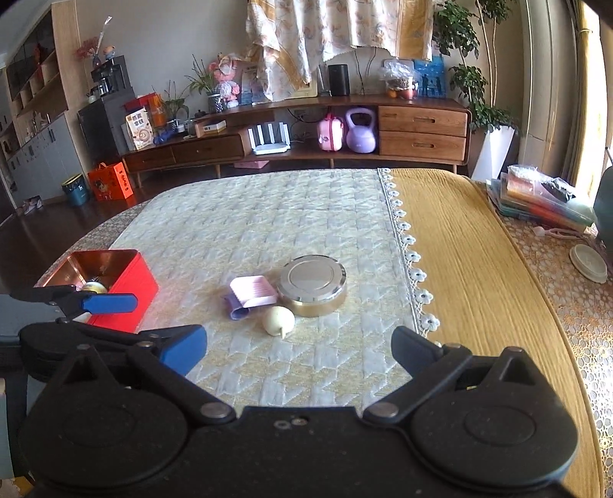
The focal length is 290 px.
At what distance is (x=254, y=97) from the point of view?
1.701m

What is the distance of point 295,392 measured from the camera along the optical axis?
0.228m

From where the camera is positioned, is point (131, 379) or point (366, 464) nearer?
point (366, 464)

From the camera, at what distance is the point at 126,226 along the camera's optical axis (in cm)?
54.1

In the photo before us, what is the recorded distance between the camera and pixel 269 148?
1746 millimetres

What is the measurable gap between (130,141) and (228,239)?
7.013 feet

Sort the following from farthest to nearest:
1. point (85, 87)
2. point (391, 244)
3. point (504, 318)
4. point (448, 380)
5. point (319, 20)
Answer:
point (85, 87) → point (319, 20) → point (391, 244) → point (504, 318) → point (448, 380)

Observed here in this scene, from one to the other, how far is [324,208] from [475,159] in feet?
4.562

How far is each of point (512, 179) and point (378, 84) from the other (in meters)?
1.482

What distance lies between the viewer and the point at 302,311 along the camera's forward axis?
0.942ft

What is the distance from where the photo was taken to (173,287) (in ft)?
1.173

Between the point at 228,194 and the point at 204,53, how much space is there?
1.790 metres

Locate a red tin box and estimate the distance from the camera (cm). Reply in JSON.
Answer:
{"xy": [141, 286], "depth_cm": 32.4}

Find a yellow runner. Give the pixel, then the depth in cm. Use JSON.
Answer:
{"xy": [460, 268], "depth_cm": 31.6}

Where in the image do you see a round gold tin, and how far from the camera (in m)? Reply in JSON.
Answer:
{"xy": [312, 285], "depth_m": 0.294}

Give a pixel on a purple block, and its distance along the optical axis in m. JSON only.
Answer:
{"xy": [253, 293], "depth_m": 0.312}

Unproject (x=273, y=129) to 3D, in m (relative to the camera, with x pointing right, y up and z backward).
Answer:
(-0.180, 0.870, -1.733)

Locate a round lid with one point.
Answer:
[588, 262]

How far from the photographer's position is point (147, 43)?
1552mm

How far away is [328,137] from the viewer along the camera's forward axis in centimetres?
152.9

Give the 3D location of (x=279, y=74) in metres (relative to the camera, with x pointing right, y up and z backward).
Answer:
(-0.132, 1.182, -1.519)

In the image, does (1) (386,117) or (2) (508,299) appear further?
(1) (386,117)
